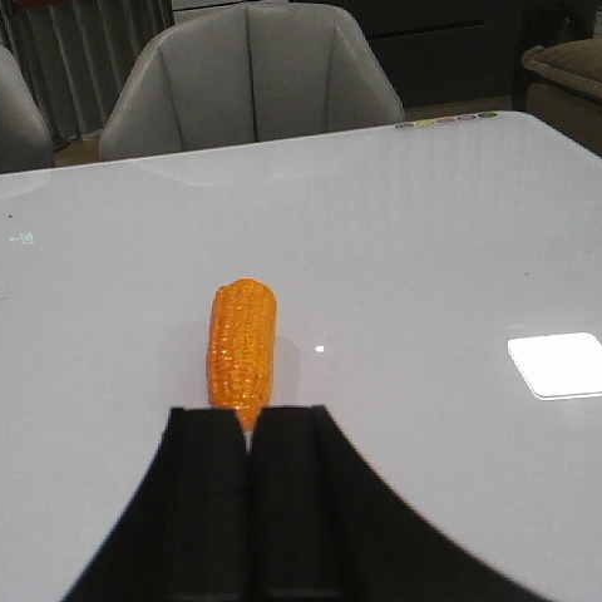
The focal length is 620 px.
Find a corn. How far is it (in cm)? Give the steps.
Location: (245, 306)
Edge pixels: (208, 352), (272, 356)
Size in the image = sqrt((272 - 208)^2 + (356 - 352)^2) = 64 px
Physical size: about 4.0 cm
Distance from the camera = focal length * physical size / size in the image = 620 * 4.0 / 64 = 38.8 cm
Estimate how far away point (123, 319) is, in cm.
49.9
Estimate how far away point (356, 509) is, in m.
0.086
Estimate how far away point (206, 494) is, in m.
0.093
